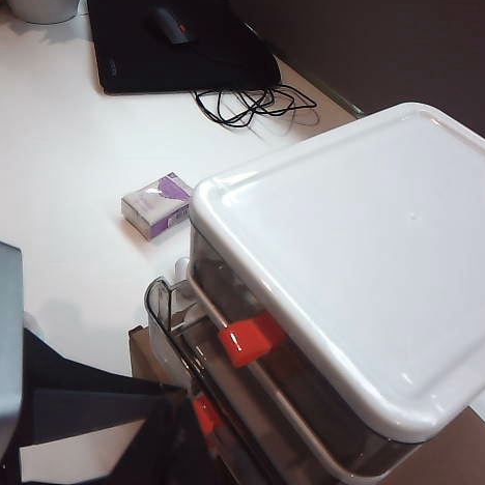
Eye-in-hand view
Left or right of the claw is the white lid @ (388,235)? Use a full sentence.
For alignment with the white lid, the direction of travel is right.
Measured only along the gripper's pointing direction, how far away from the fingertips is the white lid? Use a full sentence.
The forward distance from the fingertips along the gripper's axis to the white lid is 11.0cm.
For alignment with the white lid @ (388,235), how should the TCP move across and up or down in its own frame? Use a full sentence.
The alignment correction needed for the white lid @ (388,235) in gripper coordinates is 7.8cm right and 2.4cm down.
